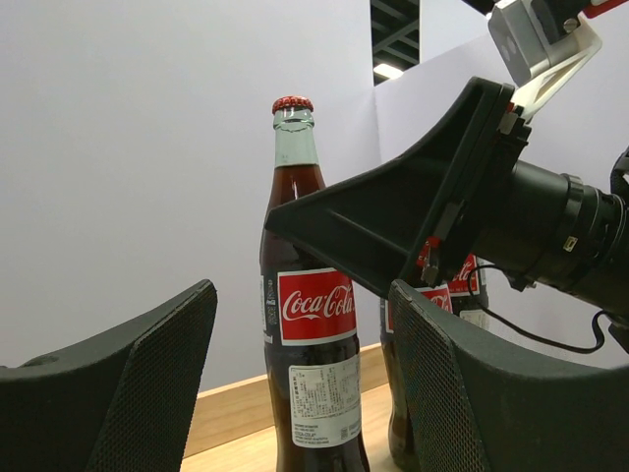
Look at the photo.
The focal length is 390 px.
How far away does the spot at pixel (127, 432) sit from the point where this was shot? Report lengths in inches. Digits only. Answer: 3.2
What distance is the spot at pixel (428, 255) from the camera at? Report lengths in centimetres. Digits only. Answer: 19.5
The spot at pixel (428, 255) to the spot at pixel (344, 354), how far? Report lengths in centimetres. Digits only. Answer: 8.6
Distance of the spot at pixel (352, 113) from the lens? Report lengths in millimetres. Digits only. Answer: 717
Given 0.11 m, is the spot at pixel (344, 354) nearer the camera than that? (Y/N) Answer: N
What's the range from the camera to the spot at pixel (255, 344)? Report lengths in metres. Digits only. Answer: 0.572
